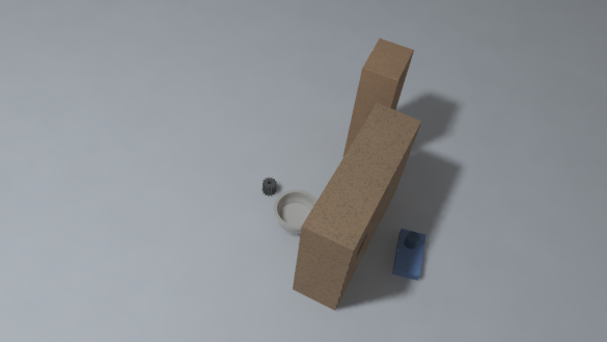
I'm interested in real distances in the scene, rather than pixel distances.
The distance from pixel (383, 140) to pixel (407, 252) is 0.167m.
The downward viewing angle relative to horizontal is 52°.
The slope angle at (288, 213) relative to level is 0°.
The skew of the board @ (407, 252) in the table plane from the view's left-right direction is 76°.
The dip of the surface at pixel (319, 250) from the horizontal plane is 90°.
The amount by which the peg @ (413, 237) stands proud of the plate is 0.017m.
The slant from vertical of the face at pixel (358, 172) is 90°.
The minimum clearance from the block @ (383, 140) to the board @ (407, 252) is 0.030m.
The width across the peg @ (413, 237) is 0.017m.
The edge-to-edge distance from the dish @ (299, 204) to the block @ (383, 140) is 0.014m.
